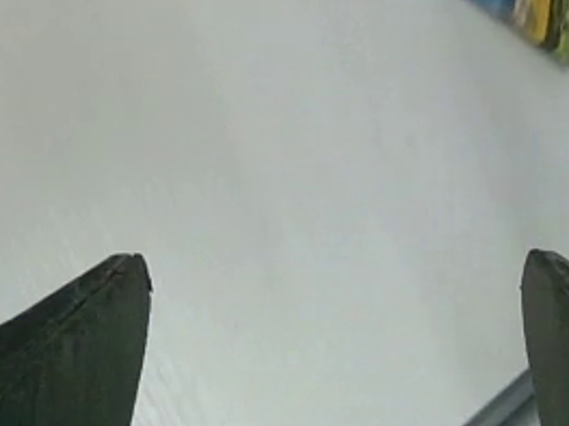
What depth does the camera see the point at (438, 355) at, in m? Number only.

0.523

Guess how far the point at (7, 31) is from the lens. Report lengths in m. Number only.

0.403

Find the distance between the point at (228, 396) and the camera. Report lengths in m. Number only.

0.437

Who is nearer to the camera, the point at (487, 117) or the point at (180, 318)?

point at (180, 318)

